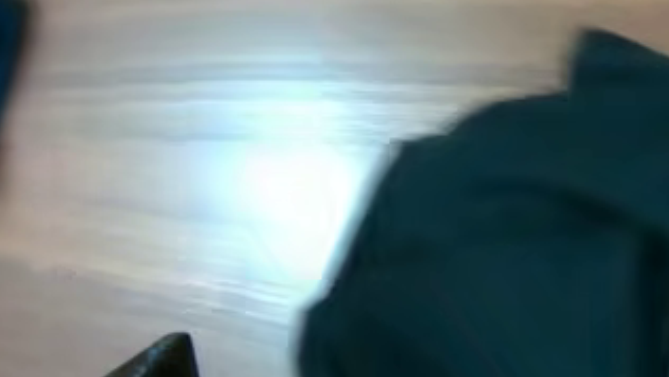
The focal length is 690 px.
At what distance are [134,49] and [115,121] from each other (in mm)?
56

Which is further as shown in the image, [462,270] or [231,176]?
[231,176]

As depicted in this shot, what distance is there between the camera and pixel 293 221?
43.9 cm

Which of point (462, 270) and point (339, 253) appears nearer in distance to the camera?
point (462, 270)

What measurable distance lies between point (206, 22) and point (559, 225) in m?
0.318

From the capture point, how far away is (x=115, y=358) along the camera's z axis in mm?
486

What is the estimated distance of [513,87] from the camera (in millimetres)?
381

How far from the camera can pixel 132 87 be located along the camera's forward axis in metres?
0.531

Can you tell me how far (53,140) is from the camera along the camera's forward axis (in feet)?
1.832

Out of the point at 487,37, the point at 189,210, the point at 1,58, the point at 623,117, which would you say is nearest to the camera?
the point at 623,117

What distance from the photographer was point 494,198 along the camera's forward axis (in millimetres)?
316

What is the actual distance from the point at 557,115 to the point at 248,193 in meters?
0.214

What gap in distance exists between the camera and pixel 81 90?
1.826 ft

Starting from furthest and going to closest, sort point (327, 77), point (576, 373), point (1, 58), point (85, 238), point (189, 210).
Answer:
1. point (1, 58)
2. point (85, 238)
3. point (189, 210)
4. point (327, 77)
5. point (576, 373)

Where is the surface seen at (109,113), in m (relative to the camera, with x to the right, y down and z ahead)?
(-0.163, -0.057, 0.537)

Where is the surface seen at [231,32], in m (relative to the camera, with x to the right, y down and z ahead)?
(-0.071, -0.110, 0.494)

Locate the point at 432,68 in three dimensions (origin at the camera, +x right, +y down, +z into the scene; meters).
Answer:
(0.060, -0.072, 0.410)

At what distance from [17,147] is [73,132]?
2.22 inches

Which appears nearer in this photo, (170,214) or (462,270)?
(462,270)

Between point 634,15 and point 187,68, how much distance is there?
1.017ft

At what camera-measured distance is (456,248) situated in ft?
1.039

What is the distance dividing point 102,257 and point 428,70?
0.262m

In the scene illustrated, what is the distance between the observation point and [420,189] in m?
0.341
